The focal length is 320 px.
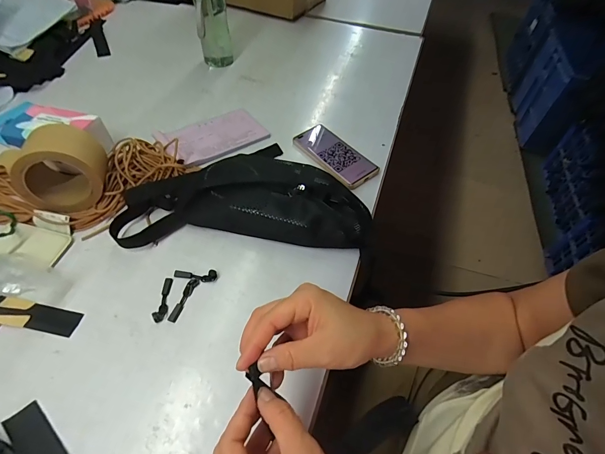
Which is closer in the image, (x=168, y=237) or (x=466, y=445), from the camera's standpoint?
(x=466, y=445)

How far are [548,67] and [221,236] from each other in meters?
2.196

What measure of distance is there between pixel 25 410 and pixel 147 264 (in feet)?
0.642

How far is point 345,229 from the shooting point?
1.448ft

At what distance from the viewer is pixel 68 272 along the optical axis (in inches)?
17.24

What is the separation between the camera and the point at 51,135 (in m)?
0.443

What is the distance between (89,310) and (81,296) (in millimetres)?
25

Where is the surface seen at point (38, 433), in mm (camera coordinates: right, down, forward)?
(-268, 210, 329)

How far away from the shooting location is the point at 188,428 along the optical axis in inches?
13.39

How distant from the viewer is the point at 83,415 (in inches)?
13.50

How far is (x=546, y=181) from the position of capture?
5.434ft

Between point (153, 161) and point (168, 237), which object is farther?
point (153, 161)

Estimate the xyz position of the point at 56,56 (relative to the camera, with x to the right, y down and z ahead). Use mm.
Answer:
(-567, -394, 747)

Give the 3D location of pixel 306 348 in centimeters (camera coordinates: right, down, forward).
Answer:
(0.3, 10.1, 26.8)

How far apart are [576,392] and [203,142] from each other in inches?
23.71

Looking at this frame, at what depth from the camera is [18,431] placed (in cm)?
32.7

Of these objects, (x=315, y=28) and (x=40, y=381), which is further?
(x=315, y=28)

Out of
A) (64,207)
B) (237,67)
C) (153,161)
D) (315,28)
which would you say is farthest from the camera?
(315,28)

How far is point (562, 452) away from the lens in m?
0.202

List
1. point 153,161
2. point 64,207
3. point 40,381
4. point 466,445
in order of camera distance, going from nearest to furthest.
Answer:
point 466,445
point 40,381
point 64,207
point 153,161

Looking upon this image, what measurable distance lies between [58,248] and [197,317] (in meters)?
0.229

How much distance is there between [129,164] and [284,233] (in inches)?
11.35

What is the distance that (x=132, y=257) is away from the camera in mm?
462
